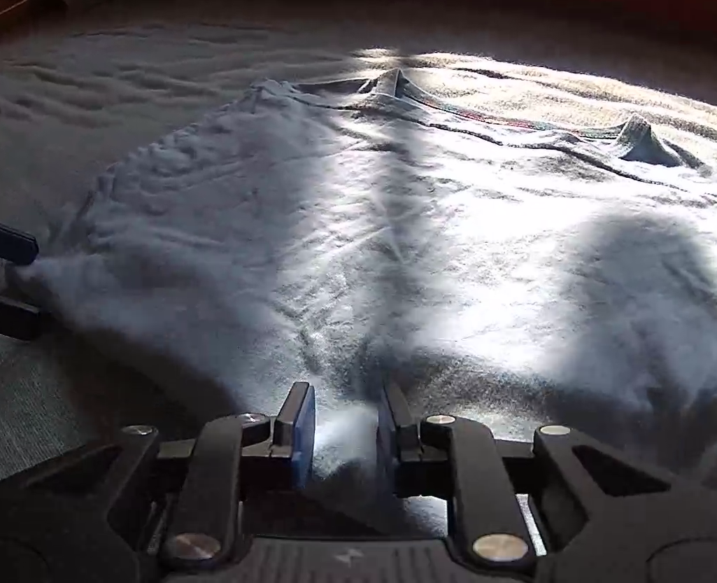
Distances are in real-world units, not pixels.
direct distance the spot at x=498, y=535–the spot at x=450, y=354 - 13 cm
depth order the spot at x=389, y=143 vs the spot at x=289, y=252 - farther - the spot at x=389, y=143
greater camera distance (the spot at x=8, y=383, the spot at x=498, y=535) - the spot at x=8, y=383
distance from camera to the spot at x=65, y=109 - 45 cm
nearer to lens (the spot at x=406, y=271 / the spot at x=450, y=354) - the spot at x=450, y=354
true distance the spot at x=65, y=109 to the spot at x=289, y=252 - 38 cm
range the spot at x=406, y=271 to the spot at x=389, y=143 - 12 cm
